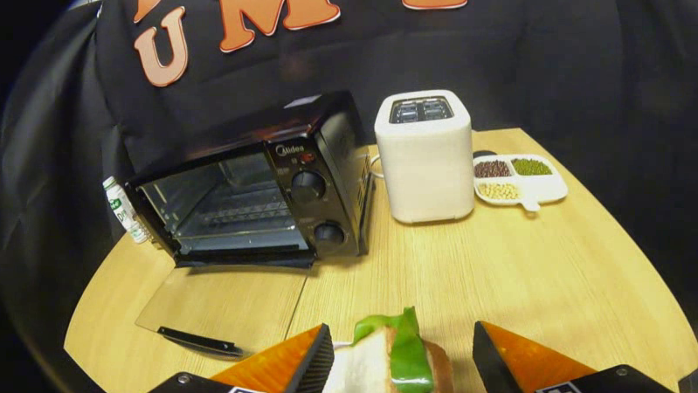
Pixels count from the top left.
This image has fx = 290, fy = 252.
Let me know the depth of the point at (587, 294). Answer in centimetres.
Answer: 20.5cm
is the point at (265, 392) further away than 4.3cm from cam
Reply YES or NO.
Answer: YES
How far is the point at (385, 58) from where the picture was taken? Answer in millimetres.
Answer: 595mm
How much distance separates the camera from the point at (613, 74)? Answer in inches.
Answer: 17.1in
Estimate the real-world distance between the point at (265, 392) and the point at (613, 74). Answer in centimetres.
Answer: 91.7cm
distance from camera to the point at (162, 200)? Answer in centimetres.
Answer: 39.3cm
